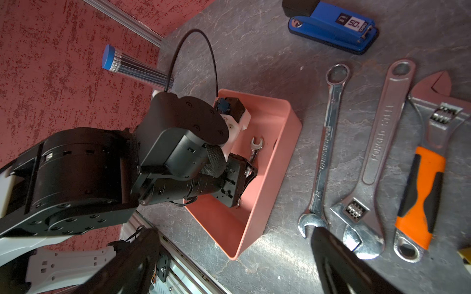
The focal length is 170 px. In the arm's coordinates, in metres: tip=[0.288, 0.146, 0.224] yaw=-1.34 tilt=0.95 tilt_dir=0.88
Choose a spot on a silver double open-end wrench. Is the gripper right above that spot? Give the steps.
Silver double open-end wrench: pixel (313, 217)
Going straight down, the gripper lands at: (323, 208)
Gap right in the picture ~ -0.016 m
Gap up in the picture ~ -0.014 m
Picture right, in the arm's axes = (cos(yaw), sin(yaw)) = (cos(-1.34), sin(-1.34)) = (0.229, -0.973)
Picture up, in the arm's axes = (-sin(yaw), cos(yaw)) = (0.973, 0.229)
Move = gap right * picture right + gap up * picture up = -0.016 * (0.229, -0.973) + (-0.014) * (0.973, 0.229) = (-0.017, 0.012) m
Goal = tip + move = (0.288, 0.146) + (-0.017, 0.012) = (0.271, 0.158) m
Distance to move = sqrt((-0.017)**2 + 0.012**2) = 0.021 m
Lined up (within 0.02 m)? 0.021 >= 0.02, so no
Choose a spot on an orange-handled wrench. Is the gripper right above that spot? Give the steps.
Orange-handled wrench: pixel (421, 203)
Going straight down, the gripper lands at: (323, 208)
Gap right in the picture ~ 0.102 m
Gap up in the picture ~ 0.013 m
Picture right, in the arm's axes = (cos(yaw), sin(yaw)) = (cos(-1.34), sin(-1.34)) = (0.229, -0.973)
Picture up, in the arm's axes = (-sin(yaw), cos(yaw)) = (0.973, 0.229)
Move = gap right * picture right + gap up * picture up = 0.102 * (0.229, -0.973) + 0.013 * (0.973, 0.229) = (0.036, -0.096) m
Goal = tip + move = (0.288, 0.146) + (0.036, -0.096) = (0.324, 0.050) m
Distance to move = sqrt(0.036**2 + (-0.096)**2) = 0.103 m
Lined up (within 0.02 m)? 0.103 >= 0.02, so no
